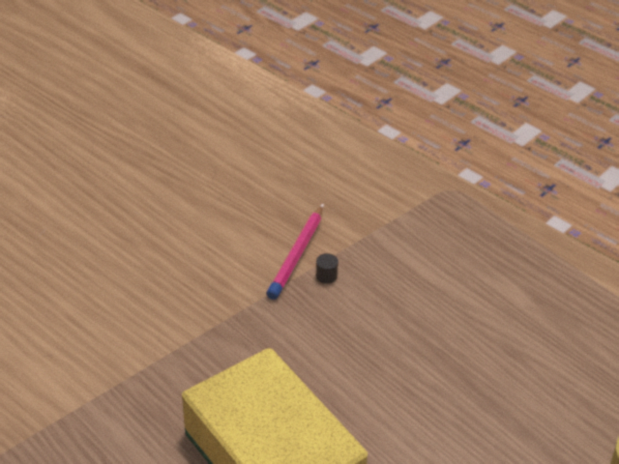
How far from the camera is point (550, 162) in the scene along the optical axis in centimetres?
216.2

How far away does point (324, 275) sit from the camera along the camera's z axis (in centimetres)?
81.0

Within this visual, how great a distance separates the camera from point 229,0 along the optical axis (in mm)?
2555

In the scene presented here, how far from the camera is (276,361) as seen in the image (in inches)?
27.96

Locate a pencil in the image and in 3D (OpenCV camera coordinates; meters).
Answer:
[294,254], at (-0.010, 0.016, 0.824)

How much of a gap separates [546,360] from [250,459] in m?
0.221

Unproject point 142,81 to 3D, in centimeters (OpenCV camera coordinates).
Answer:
(-14.0, -12.6, 99.0)

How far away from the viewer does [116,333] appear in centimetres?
77.8

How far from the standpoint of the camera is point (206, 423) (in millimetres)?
676

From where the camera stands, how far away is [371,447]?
28.04 inches

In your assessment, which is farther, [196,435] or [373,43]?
[373,43]

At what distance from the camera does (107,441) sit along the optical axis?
711 millimetres

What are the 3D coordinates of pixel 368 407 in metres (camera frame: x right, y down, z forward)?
(0.037, 0.109, 0.735)

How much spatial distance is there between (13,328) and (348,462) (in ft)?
0.847

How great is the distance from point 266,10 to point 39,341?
1.842 meters

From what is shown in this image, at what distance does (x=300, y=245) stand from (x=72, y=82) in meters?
0.281

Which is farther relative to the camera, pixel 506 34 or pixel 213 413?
pixel 506 34

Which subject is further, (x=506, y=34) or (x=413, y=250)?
(x=506, y=34)
